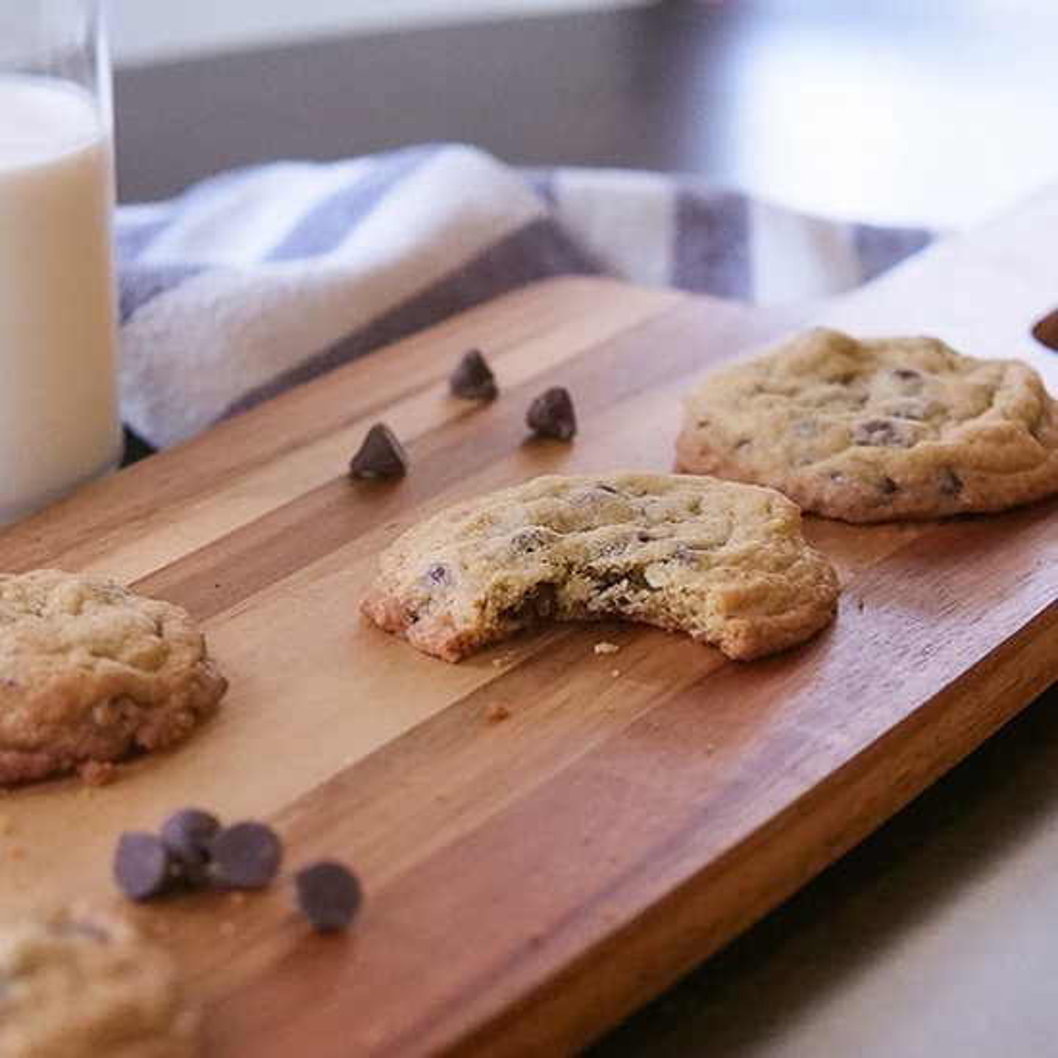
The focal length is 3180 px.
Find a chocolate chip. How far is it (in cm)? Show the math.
Position in the image: (189, 845)
Endpoints: (187, 808), (193, 887)
Apparent span = sqrt((193 - 187)^2 + (887 - 808)^2) = 79 px
Real span ≈ 1.2 cm
Depth = focal length * real span / apparent span = 3180 * 1.2 / 79 = 48.3 cm
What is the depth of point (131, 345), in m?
0.691
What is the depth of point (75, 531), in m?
0.600
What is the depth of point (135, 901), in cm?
49.2
